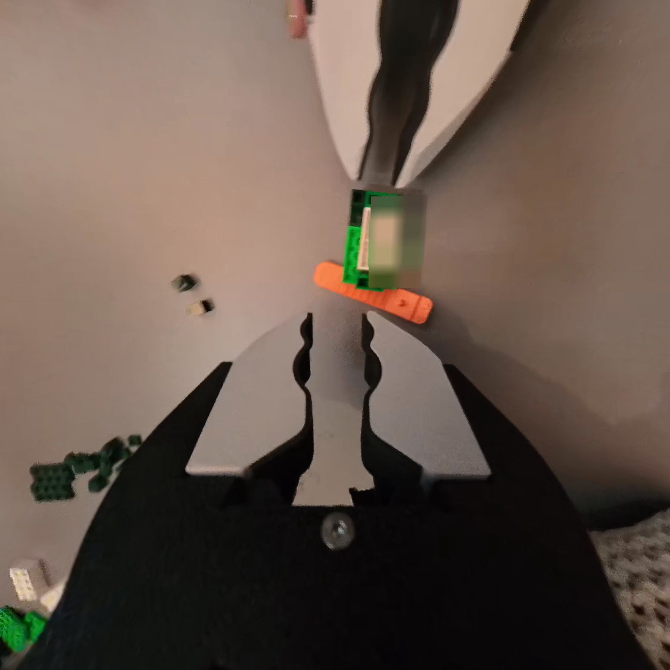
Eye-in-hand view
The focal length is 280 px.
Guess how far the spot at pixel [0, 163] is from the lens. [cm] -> Maybe 17.4 centimetres.
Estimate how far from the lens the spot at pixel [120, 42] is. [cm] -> 15.4 centimetres, roughly.
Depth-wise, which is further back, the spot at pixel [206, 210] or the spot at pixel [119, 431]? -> The spot at pixel [119, 431] is more distant.
